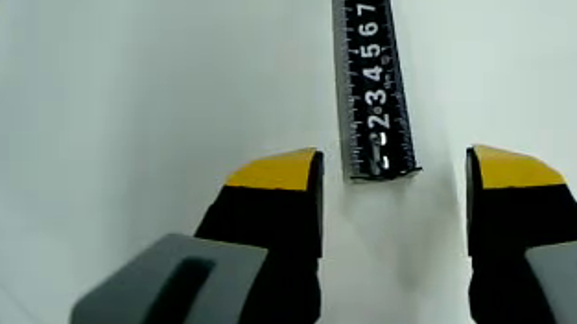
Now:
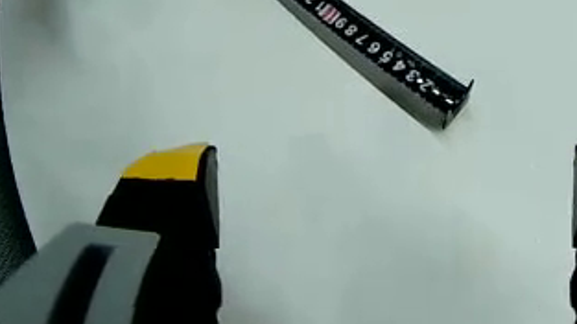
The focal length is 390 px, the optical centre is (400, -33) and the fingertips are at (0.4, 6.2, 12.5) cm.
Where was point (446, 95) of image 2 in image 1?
[386, 155]
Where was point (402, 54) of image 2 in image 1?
[388, 62]
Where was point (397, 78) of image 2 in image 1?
[355, 87]
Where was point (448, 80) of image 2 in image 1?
[405, 138]
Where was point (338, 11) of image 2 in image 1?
out of view
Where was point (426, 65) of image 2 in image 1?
[399, 98]
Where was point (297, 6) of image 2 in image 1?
out of view
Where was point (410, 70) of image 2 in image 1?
[378, 89]
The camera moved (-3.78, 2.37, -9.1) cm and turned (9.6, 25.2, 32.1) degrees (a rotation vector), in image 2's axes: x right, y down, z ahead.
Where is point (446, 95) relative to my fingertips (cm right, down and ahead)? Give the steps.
Same point in image 1: (386, 155)
Lens distortion: noticeable, but triangulation still works here
Corrected for the turn = (386, 155) rotated by (-9.6, -25.2, -32.1) degrees = (345, 280)
Parallax in y = 280 - 95 = 185 px
Pixels from centre = 280 - (-33) = 313 px
Depth = (focal length * move down - pixels from centre * move ahead) / parallax = (390 * 2.37 - 313 * (-9.1)) / 185 = (924.3 - (-2848.3)) / 185 = 3772.6 / 185 = 20.4 cm
Right of the camera ≈ 2.5 cm
Down from the camera ≈ 7.0 cm
From the fingertips = (right, down, depth) - fingertips = (2.5, 7.0, 20.4) - (0.4, 6.2, 12.5) = (2.1, 0.8, 7.9) cm
Between the fingers? no
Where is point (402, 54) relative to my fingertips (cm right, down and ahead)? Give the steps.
Same point in image 1: (388, 62)
Lens distortion: small
Corrected for the turn = (388, 62) rotated by (-9.6, -25.2, -32.1) degrees = (290, 186)
Parallax in y = 186 - 54 = 132 px
Pixels from centre = 186 - (-33) = 219 px
Depth = (focal length * move down - pixels from centre * move ahead) / parallax = (390 * 2.37 - 219 * (-9.1)) / 132 = (924.3 - (-1992.9)) / 132 = 2917.2 / 132 = 22.1 cm
Right of the camera = (x - centre x) * depth / focal length = (402 - 400) * 22.1 / 390 = 0.1 cm
Down from the camera = (y - centre y) * depth / focal length = (54 - (-33)) * 22.1 / 390 = 4.9 cm
From the fingertips = (right, down, depth) - fingertips = (0.1, 4.9, 22.1) - (0.4, 6.2, 12.5) = (-0.3, -1.3, 9.6) cm
Between the fingers? no
